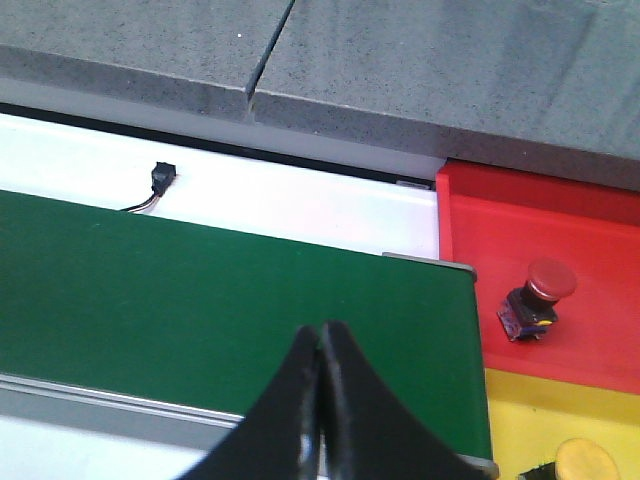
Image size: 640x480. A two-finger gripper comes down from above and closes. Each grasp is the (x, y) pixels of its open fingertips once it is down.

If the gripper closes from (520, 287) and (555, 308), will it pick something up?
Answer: No

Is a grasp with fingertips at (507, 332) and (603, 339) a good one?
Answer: No

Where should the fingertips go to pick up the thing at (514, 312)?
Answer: [[506, 277], [570, 319]]

